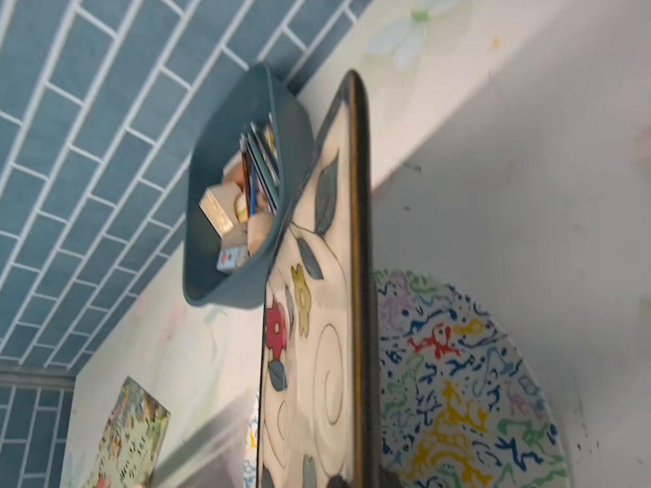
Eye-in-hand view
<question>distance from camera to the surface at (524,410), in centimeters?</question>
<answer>17.9 centimeters</answer>
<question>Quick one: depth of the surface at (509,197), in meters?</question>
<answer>0.230 meters</answer>
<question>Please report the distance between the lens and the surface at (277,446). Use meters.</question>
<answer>0.152 meters</answer>
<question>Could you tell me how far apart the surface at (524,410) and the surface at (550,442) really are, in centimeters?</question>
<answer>1.8 centimeters</answer>
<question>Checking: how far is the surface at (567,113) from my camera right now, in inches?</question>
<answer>8.7 inches</answer>
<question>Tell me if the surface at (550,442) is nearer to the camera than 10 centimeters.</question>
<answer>no</answer>
